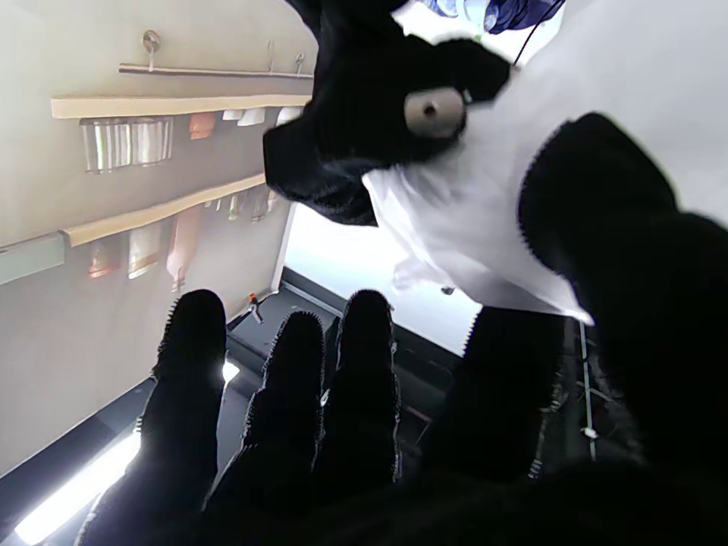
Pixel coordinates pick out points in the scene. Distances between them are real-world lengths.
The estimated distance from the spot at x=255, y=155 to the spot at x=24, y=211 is 486 millimeters.
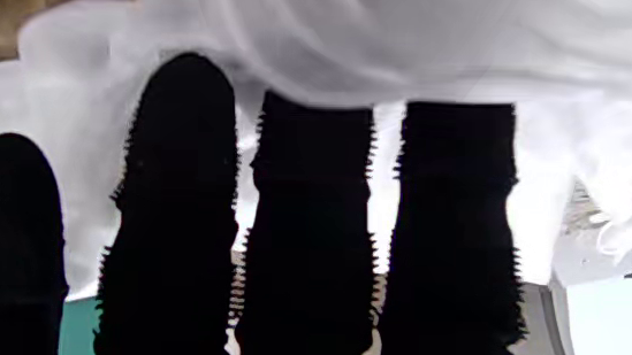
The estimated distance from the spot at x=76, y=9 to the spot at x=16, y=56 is 18 millimeters.
